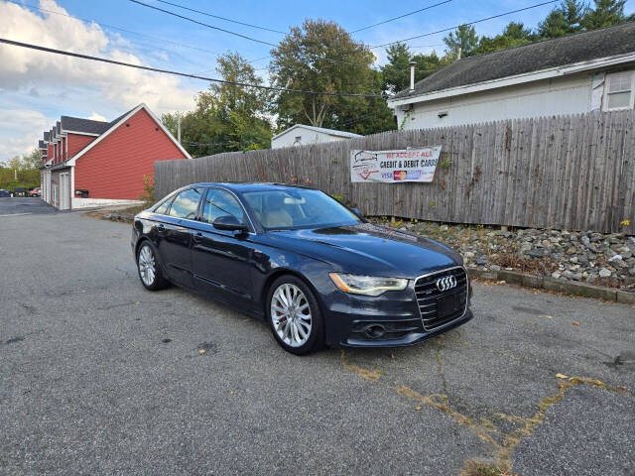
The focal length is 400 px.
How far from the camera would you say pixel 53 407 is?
259 cm

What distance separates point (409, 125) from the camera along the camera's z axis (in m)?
15.4

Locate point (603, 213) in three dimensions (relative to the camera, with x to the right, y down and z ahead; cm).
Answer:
(468, -40, 654)

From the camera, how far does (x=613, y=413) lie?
2.54m

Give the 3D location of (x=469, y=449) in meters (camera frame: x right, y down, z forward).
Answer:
(0.84, 1.16, 2.20)

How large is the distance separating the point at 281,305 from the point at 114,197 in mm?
29462

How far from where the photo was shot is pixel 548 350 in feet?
11.6

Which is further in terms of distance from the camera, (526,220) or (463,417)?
(526,220)

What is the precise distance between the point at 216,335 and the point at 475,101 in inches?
487

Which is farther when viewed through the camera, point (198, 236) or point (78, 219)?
point (78, 219)

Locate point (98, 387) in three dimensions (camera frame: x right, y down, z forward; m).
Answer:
(-1.56, 1.06, 2.84)

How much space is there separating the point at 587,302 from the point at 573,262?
116 cm

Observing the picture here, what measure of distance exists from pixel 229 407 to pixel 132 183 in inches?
1203

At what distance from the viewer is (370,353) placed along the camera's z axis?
11.3 ft

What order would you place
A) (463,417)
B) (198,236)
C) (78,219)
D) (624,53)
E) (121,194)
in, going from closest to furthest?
(463,417) → (198,236) → (624,53) → (78,219) → (121,194)

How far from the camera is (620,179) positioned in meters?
6.38

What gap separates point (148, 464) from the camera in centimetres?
207

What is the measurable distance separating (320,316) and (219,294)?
1462 mm

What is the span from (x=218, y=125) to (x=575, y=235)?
45.0m

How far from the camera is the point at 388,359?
3314mm

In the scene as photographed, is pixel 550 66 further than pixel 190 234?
Yes

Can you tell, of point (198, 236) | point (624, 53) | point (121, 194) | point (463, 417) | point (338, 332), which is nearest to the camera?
point (463, 417)

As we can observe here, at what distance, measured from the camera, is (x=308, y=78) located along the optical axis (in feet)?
130
